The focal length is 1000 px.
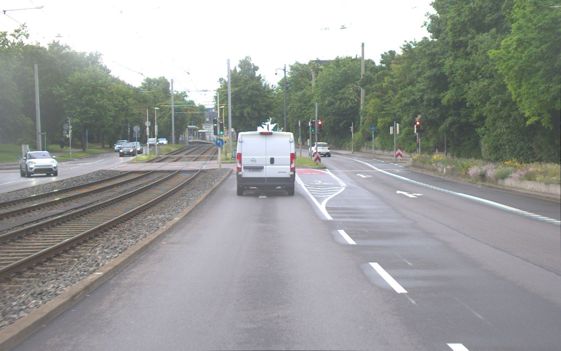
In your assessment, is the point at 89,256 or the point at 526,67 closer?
the point at 89,256

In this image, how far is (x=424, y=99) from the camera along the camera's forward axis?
65.3 meters

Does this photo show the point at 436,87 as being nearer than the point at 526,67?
No

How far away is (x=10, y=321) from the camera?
372 inches

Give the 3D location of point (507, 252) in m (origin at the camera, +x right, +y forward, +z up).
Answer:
(3.75, 16.39, -1.32)

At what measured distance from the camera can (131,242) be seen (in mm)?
17870

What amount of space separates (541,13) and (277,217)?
745 inches

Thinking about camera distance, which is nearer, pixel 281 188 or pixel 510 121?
pixel 281 188

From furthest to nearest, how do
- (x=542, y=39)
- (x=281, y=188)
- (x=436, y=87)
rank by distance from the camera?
(x=436, y=87) → (x=542, y=39) → (x=281, y=188)

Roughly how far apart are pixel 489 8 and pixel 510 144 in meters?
8.19

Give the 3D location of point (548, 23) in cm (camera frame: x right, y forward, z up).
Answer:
(1043, 3874, 570)

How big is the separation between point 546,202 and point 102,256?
18.3 m

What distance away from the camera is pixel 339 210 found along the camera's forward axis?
2747 centimetres

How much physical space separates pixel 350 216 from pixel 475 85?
30447mm

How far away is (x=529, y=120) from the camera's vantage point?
47.1 meters

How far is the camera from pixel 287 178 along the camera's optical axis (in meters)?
33.7

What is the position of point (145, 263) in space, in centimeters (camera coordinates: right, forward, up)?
(-196, 1469, -133)

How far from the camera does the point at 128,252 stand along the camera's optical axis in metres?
15.7

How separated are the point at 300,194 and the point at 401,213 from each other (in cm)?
880

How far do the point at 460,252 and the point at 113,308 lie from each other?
25.2 ft

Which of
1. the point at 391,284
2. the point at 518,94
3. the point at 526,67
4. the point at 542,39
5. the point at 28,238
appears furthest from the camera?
the point at 518,94

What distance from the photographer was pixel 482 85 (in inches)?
2075

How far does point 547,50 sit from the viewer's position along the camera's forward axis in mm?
39745
